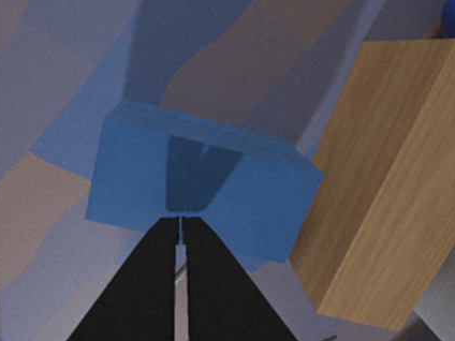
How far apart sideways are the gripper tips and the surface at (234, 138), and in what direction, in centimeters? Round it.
right by 3 centimeters

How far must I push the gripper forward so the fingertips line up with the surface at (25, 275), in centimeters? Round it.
approx. 6 centimeters

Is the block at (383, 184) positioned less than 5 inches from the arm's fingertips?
yes

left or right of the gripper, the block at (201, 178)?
right

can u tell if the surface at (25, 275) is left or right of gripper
left

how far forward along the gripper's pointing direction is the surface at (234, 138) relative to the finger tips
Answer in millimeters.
approx. 29 millimeters

